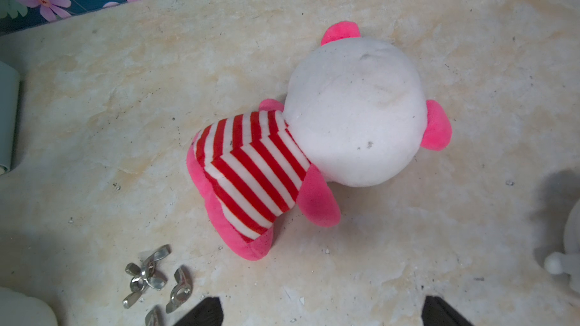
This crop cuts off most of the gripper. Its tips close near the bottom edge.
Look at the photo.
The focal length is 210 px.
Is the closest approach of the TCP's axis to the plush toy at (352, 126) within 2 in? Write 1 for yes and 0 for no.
0
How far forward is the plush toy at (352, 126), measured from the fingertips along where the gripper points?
7.7 cm
